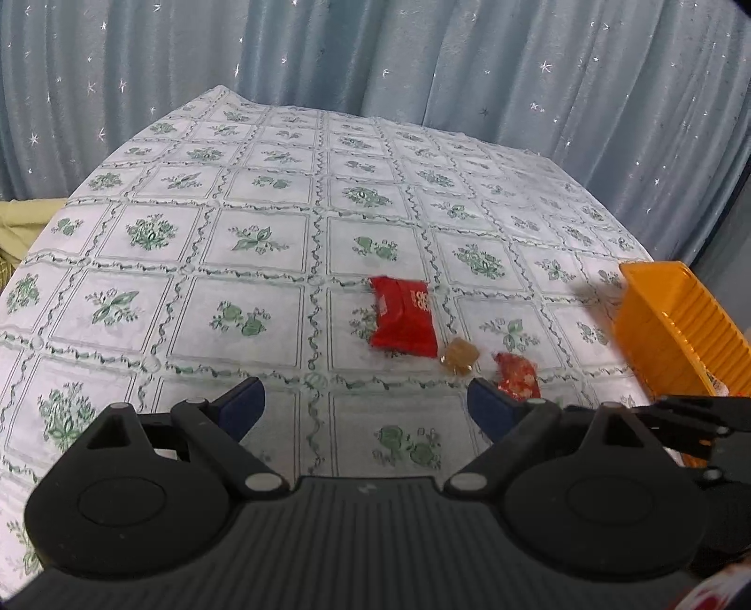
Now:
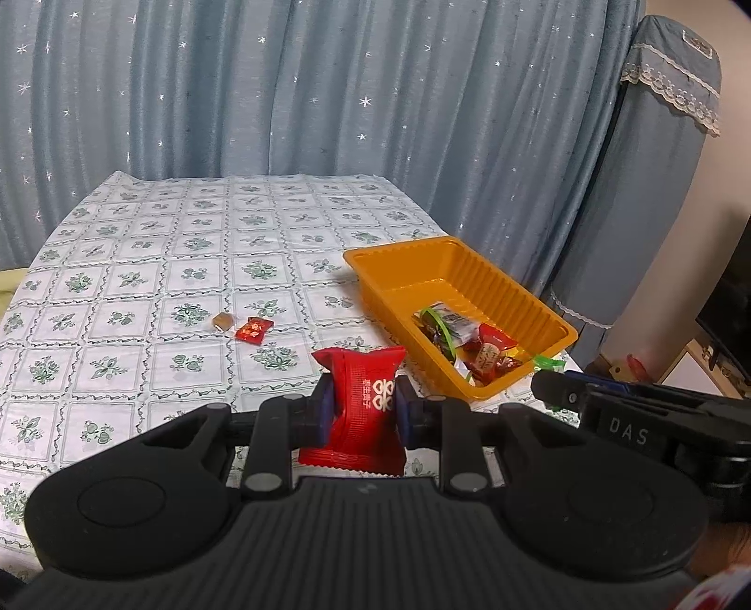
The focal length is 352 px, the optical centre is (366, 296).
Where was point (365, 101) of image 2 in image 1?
[543, 66]
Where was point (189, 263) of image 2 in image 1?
[362, 228]
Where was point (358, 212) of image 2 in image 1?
[553, 198]
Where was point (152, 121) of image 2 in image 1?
[277, 30]
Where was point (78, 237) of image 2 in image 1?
[156, 159]
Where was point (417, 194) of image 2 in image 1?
hidden
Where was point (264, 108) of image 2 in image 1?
[432, 42]
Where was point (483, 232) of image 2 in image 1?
hidden
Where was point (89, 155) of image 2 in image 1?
[182, 62]
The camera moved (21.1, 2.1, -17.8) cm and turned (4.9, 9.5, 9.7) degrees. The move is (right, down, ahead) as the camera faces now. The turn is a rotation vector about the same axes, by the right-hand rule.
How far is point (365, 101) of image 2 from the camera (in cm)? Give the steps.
Match in image 1: (543, 66)
Lens distortion: too large to triangulate
Depth by eye ≈ 85.2 cm
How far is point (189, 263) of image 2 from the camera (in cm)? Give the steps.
Match in image 1: (362, 228)
Lens distortion: too large to triangulate
Depth by eye ≈ 49.7 cm
